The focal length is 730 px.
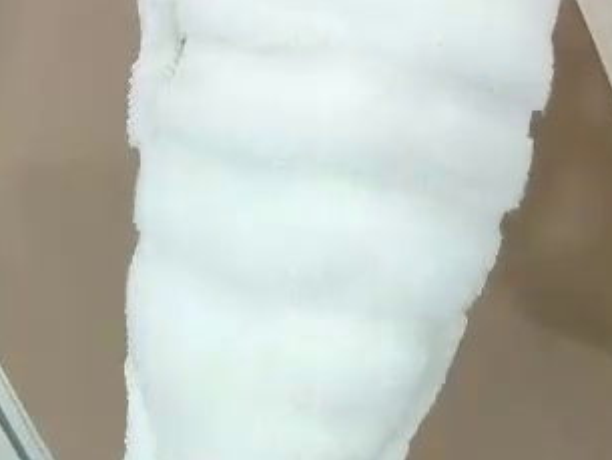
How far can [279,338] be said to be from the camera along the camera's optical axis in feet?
0.356

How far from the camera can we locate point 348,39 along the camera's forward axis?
0.332 feet

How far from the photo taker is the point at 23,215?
30.9cm

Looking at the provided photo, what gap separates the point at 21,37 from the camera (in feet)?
0.986

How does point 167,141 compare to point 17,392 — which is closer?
point 167,141

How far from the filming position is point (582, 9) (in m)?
0.312

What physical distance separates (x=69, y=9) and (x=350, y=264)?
247 millimetres

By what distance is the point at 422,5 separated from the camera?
0.100 meters

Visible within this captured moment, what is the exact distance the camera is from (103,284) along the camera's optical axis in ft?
1.033

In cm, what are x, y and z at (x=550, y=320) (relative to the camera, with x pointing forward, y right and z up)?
(33.3, 11.7, -4.2)

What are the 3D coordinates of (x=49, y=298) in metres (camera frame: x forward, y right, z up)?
(0.314, -0.116, -0.029)

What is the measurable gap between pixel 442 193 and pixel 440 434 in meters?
0.251

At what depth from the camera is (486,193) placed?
4.54 inches

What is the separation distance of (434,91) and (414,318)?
0.035m

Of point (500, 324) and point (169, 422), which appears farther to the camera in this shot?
point (500, 324)

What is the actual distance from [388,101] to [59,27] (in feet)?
0.800

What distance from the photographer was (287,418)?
0.110 metres

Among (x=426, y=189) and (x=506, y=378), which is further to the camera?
(x=506, y=378)

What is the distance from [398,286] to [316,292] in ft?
0.042

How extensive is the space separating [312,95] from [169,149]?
0.089 ft

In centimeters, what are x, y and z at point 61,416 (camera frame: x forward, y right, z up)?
(32.0, -11.5, -8.6)
